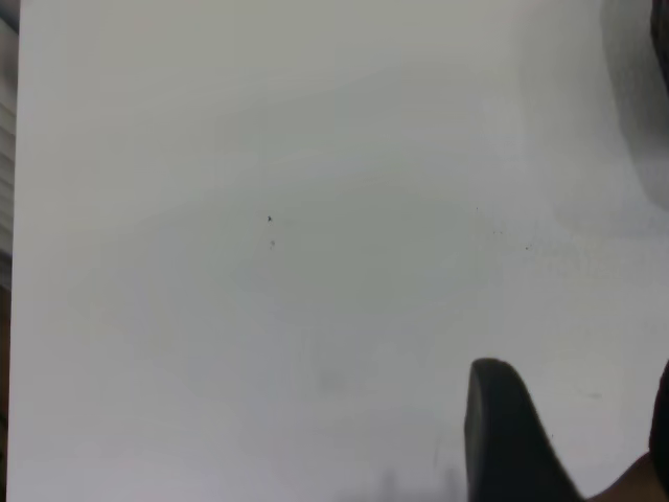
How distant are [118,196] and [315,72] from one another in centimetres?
19.1

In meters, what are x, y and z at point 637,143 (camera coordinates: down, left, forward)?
(-0.084, -0.216, 0.471)

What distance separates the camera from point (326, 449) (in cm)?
44.3

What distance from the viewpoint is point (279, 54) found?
544 mm

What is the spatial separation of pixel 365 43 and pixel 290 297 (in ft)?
0.731

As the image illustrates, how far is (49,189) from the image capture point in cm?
54.2

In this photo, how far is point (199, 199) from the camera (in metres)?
0.517

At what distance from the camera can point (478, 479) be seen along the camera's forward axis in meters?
0.083

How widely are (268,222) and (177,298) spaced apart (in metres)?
0.091

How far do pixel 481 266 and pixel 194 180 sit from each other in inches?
9.38

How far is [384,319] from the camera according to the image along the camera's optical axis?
46.3 cm

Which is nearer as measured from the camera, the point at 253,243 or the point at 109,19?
the point at 253,243

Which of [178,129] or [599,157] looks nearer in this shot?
[599,157]

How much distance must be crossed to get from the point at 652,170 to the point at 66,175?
46.1 centimetres

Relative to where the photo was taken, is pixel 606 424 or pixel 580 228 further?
pixel 580 228

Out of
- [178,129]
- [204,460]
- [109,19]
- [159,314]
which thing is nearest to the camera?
[204,460]

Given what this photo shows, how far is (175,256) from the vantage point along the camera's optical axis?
0.505 metres

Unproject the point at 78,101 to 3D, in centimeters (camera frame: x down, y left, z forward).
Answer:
(-13.7, 22.9, 56.3)

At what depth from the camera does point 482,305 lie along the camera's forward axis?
1.492 ft

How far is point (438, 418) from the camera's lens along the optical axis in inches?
17.21

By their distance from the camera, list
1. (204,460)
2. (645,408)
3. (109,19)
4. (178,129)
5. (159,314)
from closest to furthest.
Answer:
(645,408) → (204,460) → (159,314) → (178,129) → (109,19)

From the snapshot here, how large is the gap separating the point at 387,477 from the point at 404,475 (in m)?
0.011

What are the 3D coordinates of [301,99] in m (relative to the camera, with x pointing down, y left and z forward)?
(-0.131, 0.033, 0.528)
